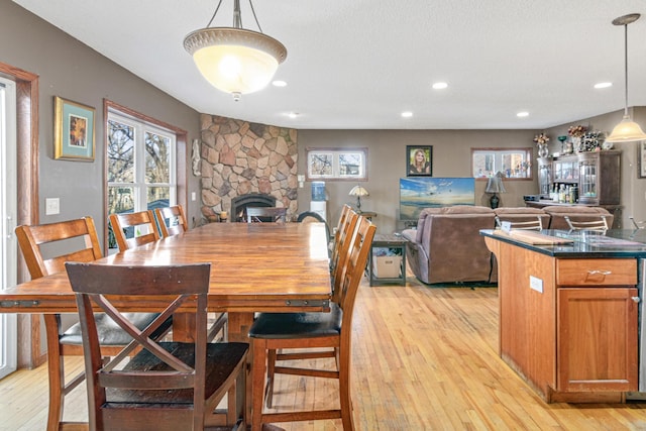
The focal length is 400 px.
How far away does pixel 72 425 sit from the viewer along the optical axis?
164cm

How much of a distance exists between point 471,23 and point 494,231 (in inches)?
59.2

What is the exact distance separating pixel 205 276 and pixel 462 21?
2696 mm

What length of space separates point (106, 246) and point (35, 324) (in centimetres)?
108

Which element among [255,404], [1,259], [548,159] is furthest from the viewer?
[548,159]

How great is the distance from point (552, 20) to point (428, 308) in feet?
8.60

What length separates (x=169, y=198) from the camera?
569cm

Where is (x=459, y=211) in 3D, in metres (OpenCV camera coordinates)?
(1.54, -0.05, 4.46)

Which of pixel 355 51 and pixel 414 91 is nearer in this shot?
pixel 355 51

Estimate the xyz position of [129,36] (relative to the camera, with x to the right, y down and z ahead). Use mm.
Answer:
(-1522, -1407, 3111)

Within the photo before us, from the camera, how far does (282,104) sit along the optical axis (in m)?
5.58

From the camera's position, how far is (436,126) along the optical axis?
7641 mm

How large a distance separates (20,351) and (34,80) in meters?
1.82

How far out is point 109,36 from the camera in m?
3.11

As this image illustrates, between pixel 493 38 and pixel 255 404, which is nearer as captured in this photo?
pixel 255 404

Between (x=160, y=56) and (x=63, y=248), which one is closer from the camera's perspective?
(x=63, y=248)

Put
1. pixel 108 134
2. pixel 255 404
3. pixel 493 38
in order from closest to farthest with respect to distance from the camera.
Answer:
1. pixel 255 404
2. pixel 493 38
3. pixel 108 134

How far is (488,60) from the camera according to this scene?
364 cm

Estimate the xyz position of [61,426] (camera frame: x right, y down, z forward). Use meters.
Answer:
(-1.09, 0.87, 1.64)

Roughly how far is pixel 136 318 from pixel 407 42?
2812mm

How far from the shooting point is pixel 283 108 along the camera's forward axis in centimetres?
586

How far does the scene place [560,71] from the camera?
13.1 feet

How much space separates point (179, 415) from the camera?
1.12m
